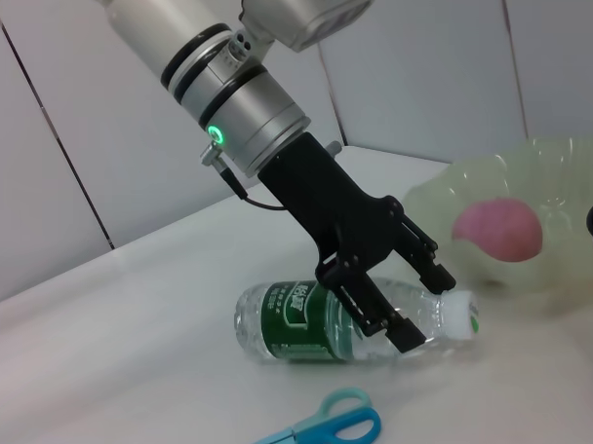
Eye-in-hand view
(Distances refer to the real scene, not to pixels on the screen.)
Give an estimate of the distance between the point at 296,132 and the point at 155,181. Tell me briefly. The distance is about 57.3 centimeters.
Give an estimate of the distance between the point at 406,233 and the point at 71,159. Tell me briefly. The distance is about 60.1 centimeters.
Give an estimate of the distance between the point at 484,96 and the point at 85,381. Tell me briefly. The distance is about 49.7 centimeters.
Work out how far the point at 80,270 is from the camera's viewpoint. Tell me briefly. That's 82.4 centimeters.
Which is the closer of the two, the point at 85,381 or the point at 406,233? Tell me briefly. Should be the point at 406,233.
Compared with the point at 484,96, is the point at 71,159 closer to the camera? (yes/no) no
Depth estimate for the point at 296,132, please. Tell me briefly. 36.0 centimeters.
